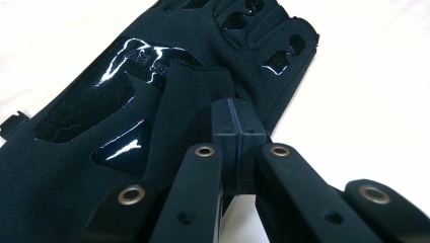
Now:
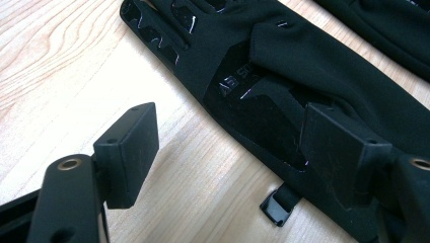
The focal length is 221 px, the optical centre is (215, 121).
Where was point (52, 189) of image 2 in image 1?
on the gripper
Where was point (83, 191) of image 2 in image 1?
on the gripper
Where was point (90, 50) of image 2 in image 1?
out of view
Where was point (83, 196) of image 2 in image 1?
on the gripper
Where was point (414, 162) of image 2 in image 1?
on the gripper
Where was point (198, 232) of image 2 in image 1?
out of view
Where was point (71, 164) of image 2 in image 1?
on the gripper
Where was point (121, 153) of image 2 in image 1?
on the gripper
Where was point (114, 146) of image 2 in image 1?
on the gripper
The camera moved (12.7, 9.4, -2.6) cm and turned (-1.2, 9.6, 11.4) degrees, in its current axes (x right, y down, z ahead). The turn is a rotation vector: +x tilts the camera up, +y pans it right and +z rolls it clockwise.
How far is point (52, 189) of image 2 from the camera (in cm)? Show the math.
Same point in image 1: it moves with the camera, so can't triangulate
Depth ≈ 5.8 cm
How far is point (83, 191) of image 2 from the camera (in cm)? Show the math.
Same point in image 1: it moves with the camera, so can't triangulate
Depth ≈ 5.7 cm
